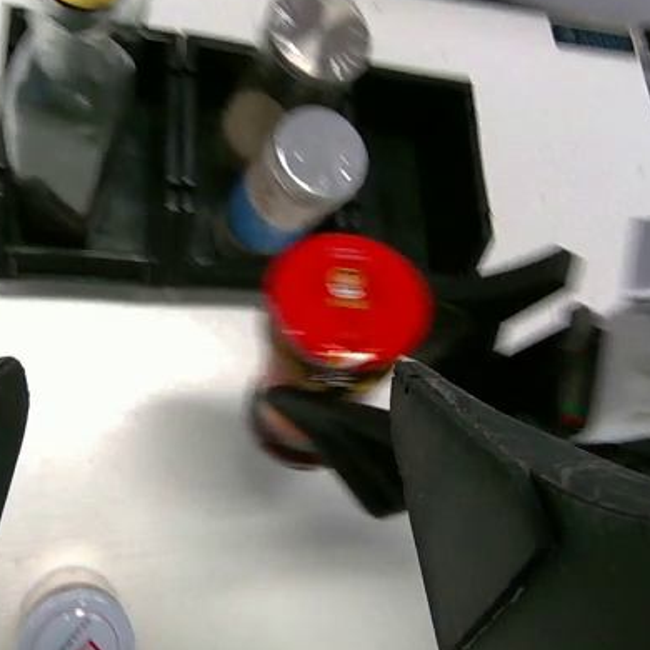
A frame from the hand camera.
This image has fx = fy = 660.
Should you shift left or right to be lined up with the jar @ 314,49?

Right

Give the along-axis distance from the fingertip plane to the jar @ 314,49. (Unit: millimeters)

292 millimeters

